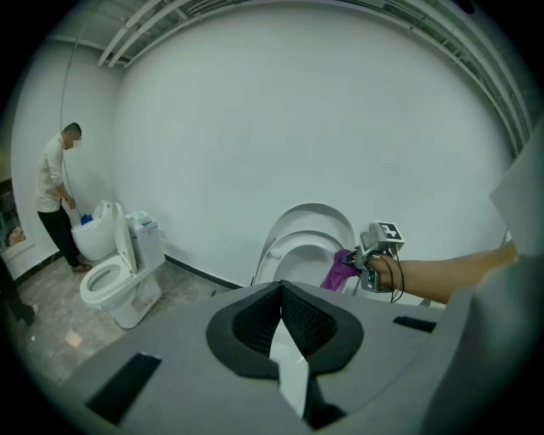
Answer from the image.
Input: Pixel (167, 167) is it farther from camera than the cloth at (339, 270)?
Output: Yes
Input: How much distance separates the camera from pixel (371, 120)?
Output: 21.2 inches
Input: In terms of distance to the camera, which is greater: pixel (383, 227) or pixel (310, 138)?
Output: Pixel (310, 138)
Input: From the camera, how far is pixel (382, 189)?
Output: 25.4 inches
Input: In this picture, how far from the camera is pixel (247, 192)?
Output: 31.7 inches
Input: The cloth at (339, 270) is how far from pixel (371, 120)?
Output: 32.7 inches
